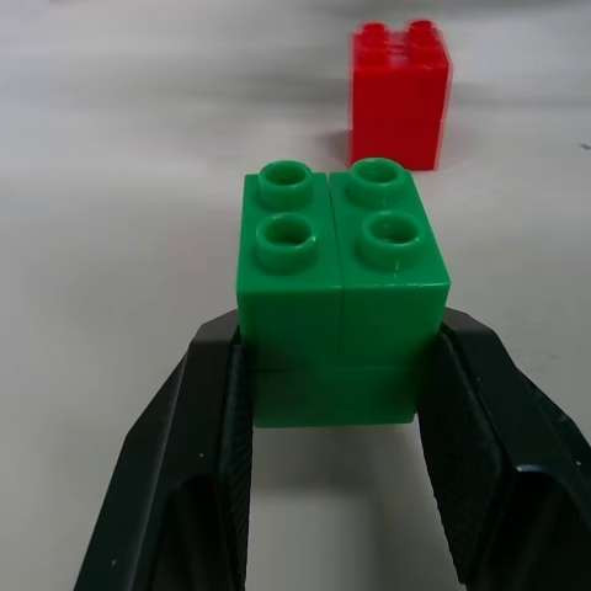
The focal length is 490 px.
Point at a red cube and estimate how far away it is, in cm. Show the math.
Location: (399, 92)
Edge pixels: (352, 94), (449, 95)
Size in the image = √((449 − 352)² + (95 − 94)²) = 97 px
True size ≈ 3.3 cm
Depth = focal length × true size ÷ size in the image = 490 × 3.3 ÷ 97 = 16.7 cm
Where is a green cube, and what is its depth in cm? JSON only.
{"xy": [341, 283], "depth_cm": 7.3}
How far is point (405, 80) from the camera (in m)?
0.163
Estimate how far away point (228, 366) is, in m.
0.073
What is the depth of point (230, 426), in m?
0.064
